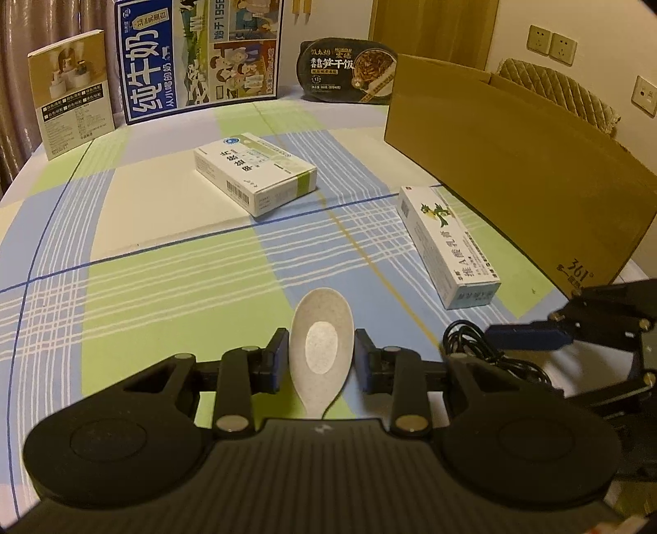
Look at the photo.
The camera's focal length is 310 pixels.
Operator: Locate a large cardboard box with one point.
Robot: (522, 173)
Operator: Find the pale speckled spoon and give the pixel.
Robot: (322, 349)
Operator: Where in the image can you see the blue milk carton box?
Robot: (197, 58)
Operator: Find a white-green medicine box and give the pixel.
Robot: (255, 175)
